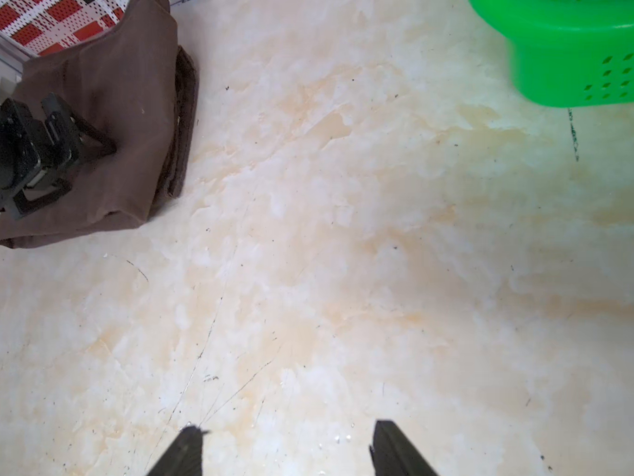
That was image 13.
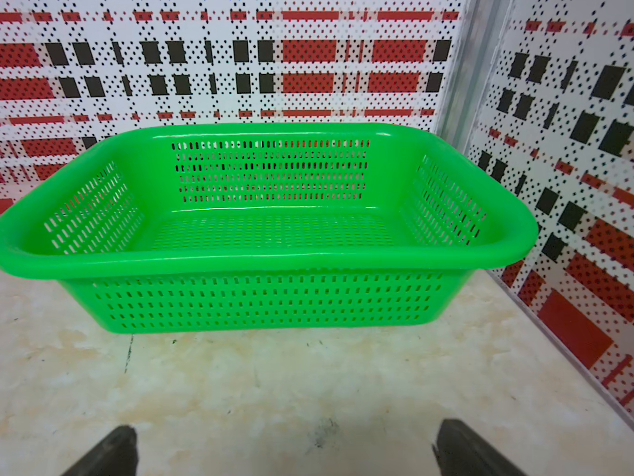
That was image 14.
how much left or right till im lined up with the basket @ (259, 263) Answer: 15 millimetres to the left
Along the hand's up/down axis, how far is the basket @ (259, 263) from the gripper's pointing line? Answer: 8 millimetres up
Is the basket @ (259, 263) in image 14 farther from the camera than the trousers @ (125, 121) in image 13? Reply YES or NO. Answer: NO
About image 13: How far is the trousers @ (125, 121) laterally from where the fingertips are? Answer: 188 millimetres to the left
